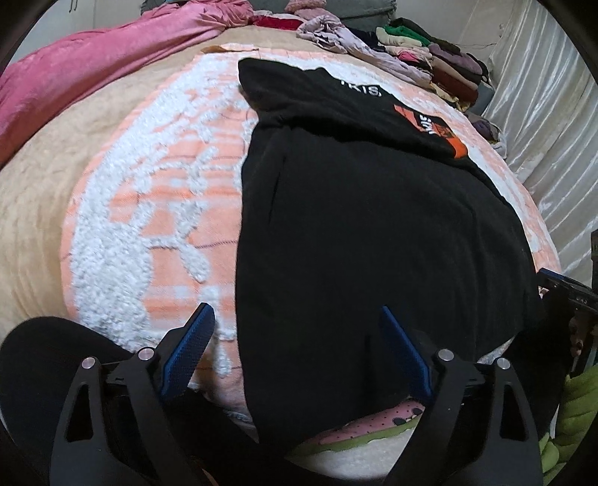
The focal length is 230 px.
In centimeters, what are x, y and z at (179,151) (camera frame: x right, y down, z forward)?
(-9.6, -7.7, 15.9)

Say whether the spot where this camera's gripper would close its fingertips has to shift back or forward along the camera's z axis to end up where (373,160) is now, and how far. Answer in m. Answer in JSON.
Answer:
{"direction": "forward", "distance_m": 0.065}

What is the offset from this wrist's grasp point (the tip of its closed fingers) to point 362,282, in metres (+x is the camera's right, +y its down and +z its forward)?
(0.040, -0.013, 0.004)

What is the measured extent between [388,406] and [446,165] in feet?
1.002

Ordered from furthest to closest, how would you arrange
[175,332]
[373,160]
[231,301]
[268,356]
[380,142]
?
[380,142], [373,160], [231,301], [268,356], [175,332]

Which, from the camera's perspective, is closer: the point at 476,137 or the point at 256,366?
the point at 256,366

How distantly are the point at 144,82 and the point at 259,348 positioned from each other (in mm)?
428

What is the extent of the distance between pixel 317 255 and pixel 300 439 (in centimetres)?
10.7

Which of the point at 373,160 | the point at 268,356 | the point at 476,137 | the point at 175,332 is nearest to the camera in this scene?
the point at 175,332

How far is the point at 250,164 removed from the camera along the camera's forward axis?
15.2cm

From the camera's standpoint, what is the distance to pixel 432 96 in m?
0.675

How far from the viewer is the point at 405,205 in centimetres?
17.4

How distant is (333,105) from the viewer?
0.218m

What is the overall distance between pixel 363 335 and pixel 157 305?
12.1 centimetres

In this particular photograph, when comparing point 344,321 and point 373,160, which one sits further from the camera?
point 373,160

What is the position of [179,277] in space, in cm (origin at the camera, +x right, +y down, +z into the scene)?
(-6.9, 1.8, 12.1)

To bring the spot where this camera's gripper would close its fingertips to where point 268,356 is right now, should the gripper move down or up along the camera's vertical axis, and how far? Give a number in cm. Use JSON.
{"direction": "down", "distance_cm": 2.0}

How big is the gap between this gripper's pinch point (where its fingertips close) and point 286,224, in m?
0.048

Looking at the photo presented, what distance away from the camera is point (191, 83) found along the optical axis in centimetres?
24.6

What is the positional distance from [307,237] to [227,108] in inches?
7.35

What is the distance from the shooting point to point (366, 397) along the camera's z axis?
106 millimetres

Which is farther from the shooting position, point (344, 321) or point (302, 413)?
point (344, 321)

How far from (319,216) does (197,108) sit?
0.642 feet

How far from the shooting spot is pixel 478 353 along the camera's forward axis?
13.7cm

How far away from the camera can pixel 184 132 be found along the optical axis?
0.176 m

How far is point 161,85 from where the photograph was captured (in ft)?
0.770

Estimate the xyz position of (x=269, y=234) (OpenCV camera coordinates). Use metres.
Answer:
(-0.016, -0.007, 0.129)
